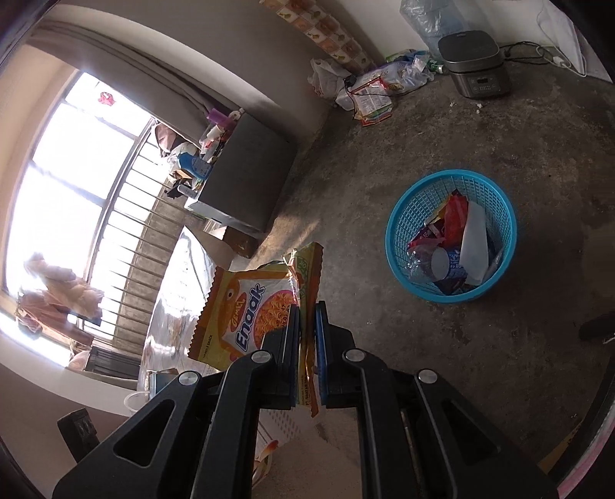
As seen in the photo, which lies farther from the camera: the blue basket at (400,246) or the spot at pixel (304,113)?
The spot at pixel (304,113)

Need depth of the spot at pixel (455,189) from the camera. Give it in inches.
15.7 in

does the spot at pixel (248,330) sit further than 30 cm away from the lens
Nope

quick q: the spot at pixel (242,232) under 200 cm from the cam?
Yep

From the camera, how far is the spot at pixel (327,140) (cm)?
115.7 cm

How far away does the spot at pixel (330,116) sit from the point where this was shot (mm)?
1234 mm

